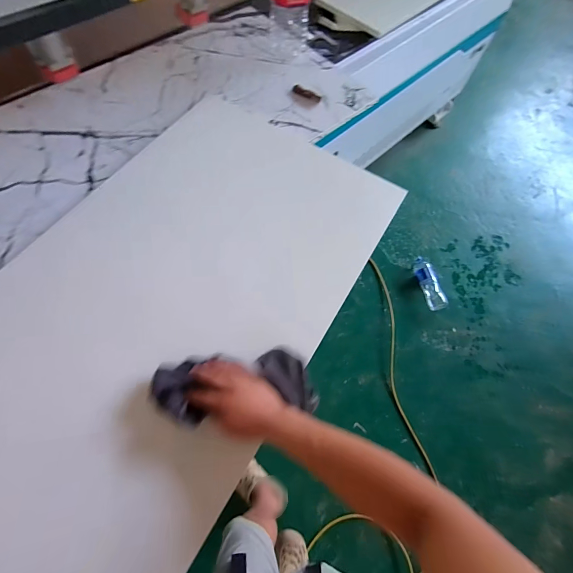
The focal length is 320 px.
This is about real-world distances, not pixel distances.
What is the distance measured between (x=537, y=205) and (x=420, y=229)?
768 mm

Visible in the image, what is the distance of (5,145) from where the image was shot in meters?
0.775

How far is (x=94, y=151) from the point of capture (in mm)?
786

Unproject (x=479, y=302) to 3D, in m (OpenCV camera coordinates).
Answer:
(1.001, 0.083, 1.664)

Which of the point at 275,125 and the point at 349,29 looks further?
the point at 349,29

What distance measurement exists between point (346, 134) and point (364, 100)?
343 mm

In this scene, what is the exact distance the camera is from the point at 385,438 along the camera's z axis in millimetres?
1373

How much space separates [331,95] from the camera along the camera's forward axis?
3.053 feet

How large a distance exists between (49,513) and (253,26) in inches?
61.10

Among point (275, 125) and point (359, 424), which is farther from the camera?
point (359, 424)

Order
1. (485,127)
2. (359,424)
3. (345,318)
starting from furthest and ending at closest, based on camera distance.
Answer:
1. (485,127)
2. (345,318)
3. (359,424)

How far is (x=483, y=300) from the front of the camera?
1666mm

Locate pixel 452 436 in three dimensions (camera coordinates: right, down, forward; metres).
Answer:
(0.723, 0.652, 1.397)

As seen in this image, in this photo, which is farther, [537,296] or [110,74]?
[537,296]

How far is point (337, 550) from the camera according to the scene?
1.198 meters

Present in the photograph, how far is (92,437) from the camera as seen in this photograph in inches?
36.18

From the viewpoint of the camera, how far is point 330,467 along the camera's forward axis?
0.422 metres

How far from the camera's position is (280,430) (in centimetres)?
46.3

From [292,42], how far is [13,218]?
0.931 metres

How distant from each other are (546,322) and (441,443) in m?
0.913

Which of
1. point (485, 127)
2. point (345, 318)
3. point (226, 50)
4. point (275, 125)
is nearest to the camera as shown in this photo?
point (275, 125)

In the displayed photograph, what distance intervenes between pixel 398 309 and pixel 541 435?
2.687 feet

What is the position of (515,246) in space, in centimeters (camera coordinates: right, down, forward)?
(129.1, -22.7, 180.6)
